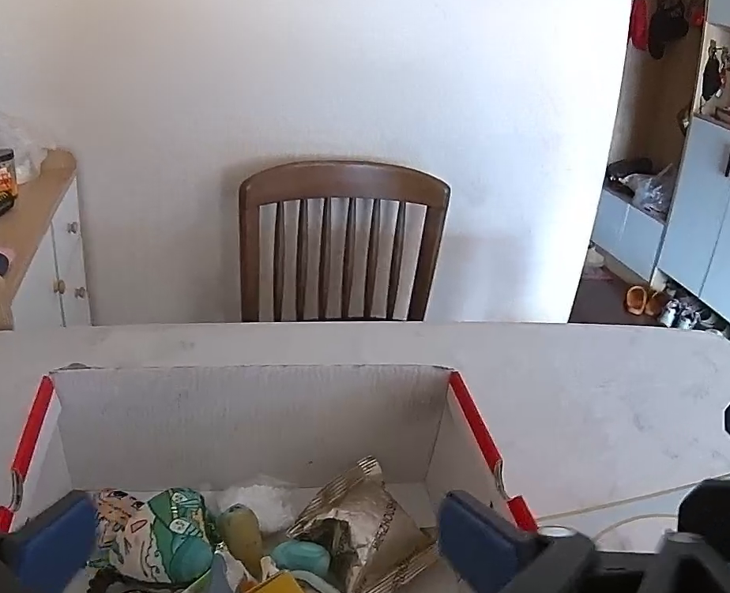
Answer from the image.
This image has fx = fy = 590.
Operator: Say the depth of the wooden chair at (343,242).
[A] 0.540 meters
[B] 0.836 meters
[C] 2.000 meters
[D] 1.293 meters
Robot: [D]
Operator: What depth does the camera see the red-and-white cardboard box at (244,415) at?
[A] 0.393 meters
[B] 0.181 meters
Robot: [A]
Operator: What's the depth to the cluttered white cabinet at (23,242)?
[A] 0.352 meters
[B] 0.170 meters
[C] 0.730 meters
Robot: [C]
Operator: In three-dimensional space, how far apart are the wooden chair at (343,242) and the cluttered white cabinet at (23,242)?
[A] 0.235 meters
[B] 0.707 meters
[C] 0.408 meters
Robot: [B]
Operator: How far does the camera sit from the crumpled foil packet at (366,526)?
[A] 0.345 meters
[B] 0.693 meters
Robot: [A]
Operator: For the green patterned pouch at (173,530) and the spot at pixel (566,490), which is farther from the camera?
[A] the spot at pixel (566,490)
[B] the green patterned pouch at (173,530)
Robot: [A]
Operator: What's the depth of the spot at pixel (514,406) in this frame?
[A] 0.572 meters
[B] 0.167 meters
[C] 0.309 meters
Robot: [A]
